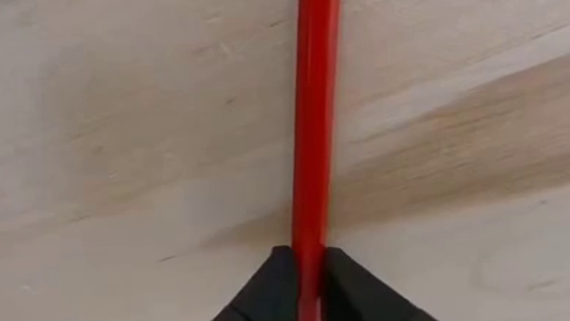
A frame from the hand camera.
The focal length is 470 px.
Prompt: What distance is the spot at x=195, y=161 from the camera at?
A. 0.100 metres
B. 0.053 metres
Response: A

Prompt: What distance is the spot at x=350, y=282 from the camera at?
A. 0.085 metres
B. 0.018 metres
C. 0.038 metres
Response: A

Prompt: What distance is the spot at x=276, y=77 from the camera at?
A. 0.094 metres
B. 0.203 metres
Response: A

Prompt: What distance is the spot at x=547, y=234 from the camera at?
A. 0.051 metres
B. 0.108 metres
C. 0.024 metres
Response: B

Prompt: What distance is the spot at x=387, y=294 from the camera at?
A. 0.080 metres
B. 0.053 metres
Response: A

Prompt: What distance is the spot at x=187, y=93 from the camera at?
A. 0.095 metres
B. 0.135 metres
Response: A

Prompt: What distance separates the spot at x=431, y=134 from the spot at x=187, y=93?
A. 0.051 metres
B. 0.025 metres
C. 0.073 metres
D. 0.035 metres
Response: A

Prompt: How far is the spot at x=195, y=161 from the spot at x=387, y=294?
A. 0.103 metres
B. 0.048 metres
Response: B

